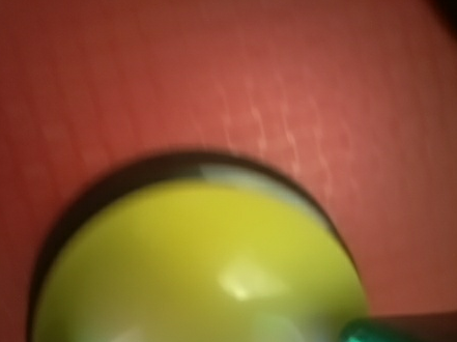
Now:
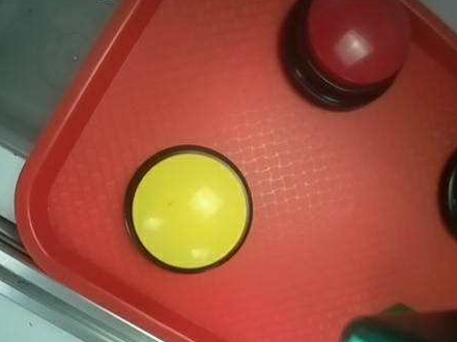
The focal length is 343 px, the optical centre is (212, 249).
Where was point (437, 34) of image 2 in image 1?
out of view
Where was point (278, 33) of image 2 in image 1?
out of view
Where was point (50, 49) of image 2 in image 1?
out of view
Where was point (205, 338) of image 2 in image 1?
out of view
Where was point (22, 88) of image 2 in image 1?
out of view
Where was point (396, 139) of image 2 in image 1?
out of view
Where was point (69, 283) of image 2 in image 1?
out of view
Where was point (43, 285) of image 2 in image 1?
out of view
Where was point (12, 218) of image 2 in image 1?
out of view
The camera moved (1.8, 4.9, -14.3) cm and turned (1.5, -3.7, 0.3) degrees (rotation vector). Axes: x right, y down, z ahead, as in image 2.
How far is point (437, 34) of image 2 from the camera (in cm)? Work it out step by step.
Match in image 1: out of view, so can't triangulate
Depth by eye ≈ 23.5 cm
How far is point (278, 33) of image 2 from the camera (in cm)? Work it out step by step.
Match in image 1: out of view, so can't triangulate
Depth by eye ≈ 23.0 cm
